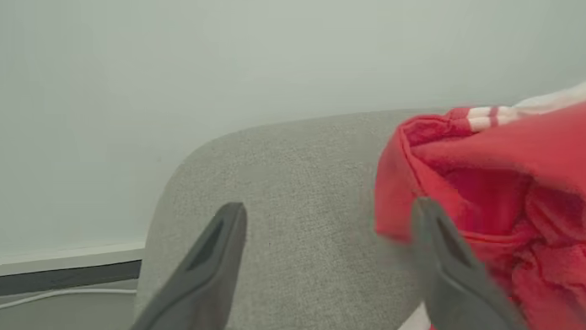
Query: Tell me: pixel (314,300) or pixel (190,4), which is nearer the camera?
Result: I'd say pixel (314,300).
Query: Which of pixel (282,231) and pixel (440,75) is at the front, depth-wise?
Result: It's pixel (282,231).
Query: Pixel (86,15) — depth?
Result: Around 45.0 centimetres.
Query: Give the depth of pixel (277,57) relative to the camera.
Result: It's 50.9 centimetres away.
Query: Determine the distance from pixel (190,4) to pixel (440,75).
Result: approx 33.2 centimetres
